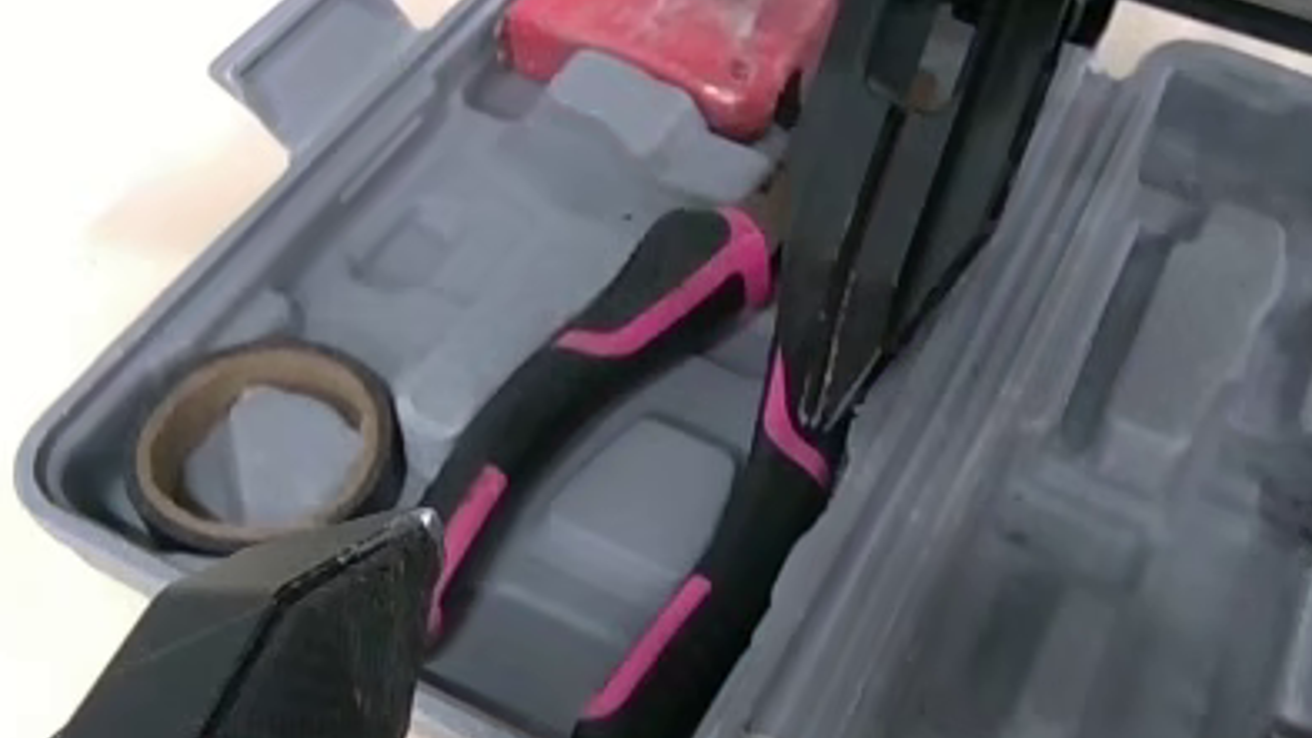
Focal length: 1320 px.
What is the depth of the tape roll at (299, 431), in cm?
20.2
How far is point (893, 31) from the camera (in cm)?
19.3
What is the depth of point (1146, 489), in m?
0.23
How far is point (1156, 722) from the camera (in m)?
0.21
